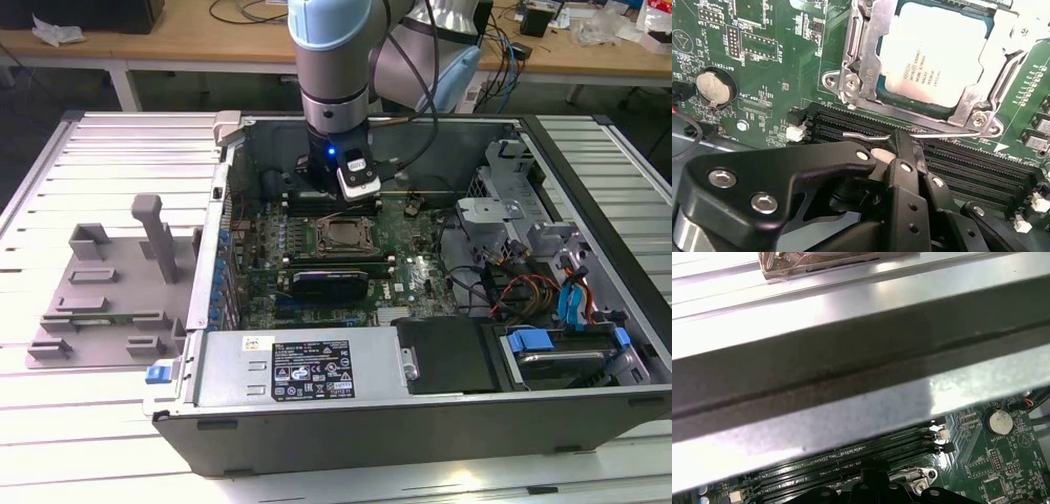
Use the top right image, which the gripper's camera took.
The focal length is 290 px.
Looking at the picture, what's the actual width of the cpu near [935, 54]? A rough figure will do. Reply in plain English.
Approximately 5 centimetres.
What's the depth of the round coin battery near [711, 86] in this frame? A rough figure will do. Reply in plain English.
Close to 17 centimetres.
